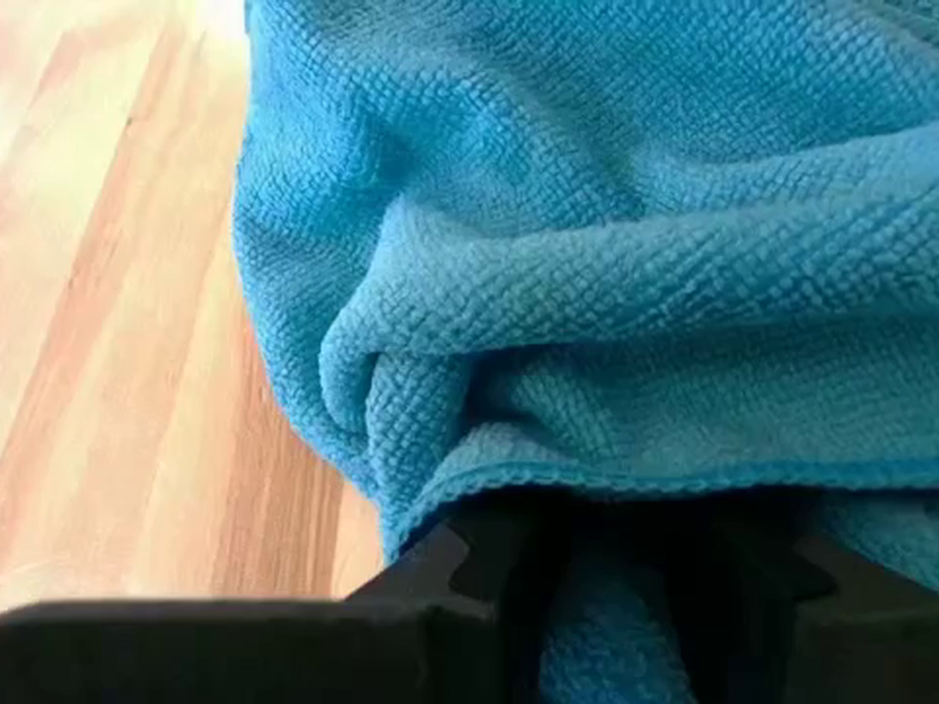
To be in line with the cloth located at (677, 247), the fingertips should slide 8 mm to the right.
Measured from the camera, the cloth located at (677, 247) is 84 mm away.
